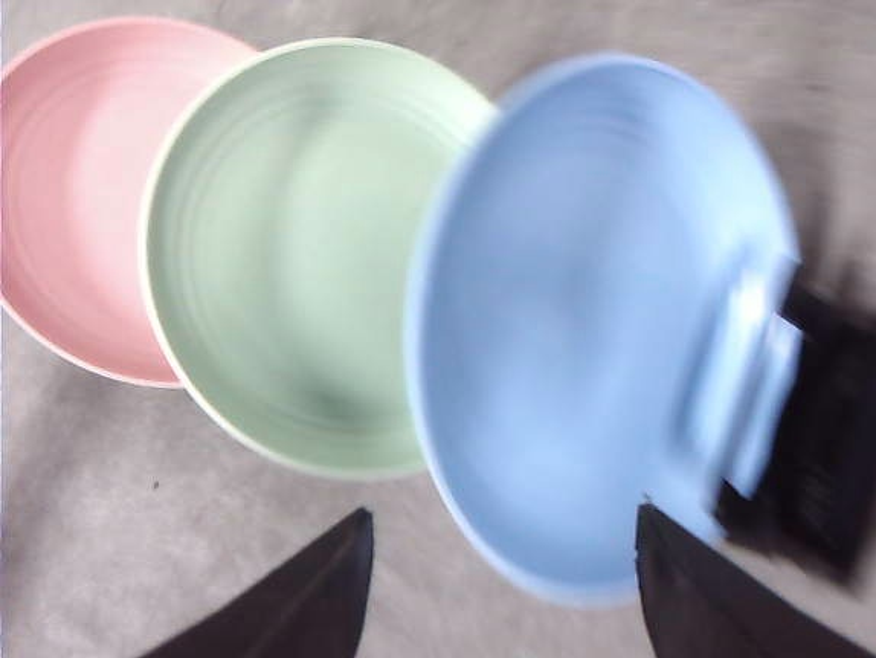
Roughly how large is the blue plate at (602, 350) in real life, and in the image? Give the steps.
Real size: about 19.0 cm
Edge pixels: (602, 55), (602, 602)
Size in pixels = 602 - 55 = 547 px
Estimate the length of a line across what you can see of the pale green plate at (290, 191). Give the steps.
Real size: about 18.4 cm
Edge pixels: (259, 451), (342, 40)
Size in pixels = sqrt((342 - 259)^2 + (451 - 40)^2) = 419 px
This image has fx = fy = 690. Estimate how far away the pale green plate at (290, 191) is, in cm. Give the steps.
Depth = focal length * real size / size in pixels = 690 * 18.4 / 419 = 30.3 cm
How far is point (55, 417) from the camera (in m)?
0.498
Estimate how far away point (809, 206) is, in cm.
34.6
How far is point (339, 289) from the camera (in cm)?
33.7
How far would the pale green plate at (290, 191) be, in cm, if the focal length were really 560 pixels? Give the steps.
Depth = focal length * real size / size in pixels = 560 * 18.4 / 419 = 24.6 cm
